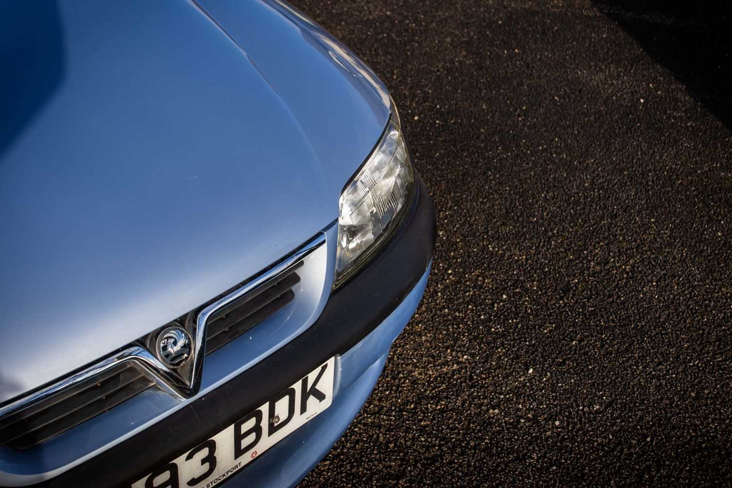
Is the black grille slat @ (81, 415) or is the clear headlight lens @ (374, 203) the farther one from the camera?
The clear headlight lens
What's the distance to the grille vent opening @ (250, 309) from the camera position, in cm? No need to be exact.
Approximately 165 cm
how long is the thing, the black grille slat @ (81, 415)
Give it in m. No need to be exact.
Approximately 0.24 m
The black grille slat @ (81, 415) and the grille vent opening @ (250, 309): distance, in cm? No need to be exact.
Approximately 33 cm
